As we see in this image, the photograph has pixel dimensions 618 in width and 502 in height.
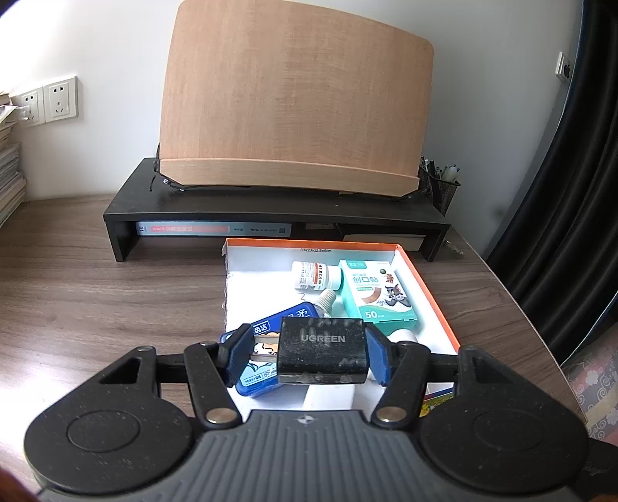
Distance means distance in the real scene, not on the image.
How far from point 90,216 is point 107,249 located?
0.393 feet

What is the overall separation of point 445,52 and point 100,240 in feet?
2.337

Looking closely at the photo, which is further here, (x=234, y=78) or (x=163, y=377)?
(x=234, y=78)

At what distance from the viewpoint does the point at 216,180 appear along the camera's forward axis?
350mm

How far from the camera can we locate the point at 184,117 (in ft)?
1.033

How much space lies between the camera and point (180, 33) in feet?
0.845

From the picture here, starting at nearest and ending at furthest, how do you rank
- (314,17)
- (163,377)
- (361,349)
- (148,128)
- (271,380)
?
(163,377) → (361,349) → (271,380) → (314,17) → (148,128)

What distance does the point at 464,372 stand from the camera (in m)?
0.075

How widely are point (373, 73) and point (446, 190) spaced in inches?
11.53

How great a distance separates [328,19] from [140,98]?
332 millimetres

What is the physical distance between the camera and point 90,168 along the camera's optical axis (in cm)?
42.2

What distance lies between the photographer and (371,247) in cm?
37.1

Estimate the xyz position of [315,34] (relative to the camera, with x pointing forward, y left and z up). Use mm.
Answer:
(299, -12, 312)

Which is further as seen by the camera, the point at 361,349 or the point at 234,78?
the point at 234,78

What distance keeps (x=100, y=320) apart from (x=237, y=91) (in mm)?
326

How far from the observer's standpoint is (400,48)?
0.325 m

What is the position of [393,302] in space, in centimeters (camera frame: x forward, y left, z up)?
(31.2, -9.7, -4.4)

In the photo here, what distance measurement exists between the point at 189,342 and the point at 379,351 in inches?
8.62

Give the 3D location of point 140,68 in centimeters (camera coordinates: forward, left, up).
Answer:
(34.1, 28.2, 33.0)

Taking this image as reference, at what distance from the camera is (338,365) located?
0.126 m

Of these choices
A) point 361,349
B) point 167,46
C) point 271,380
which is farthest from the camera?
point 167,46

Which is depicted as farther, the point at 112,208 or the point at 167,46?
the point at 167,46

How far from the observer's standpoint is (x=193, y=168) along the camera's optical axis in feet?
1.100
